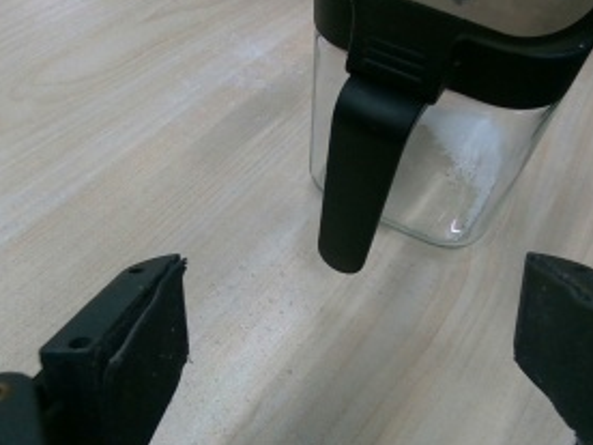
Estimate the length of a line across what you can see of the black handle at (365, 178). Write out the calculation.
Actual span ≈ 1.7 cm
Edges: (328, 164), (390, 188)
Span in pixels = √((390 - 328)² + (188 - 164)²) = 66 px
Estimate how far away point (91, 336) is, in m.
0.067
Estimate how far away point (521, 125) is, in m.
0.128
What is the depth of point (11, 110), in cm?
20.6
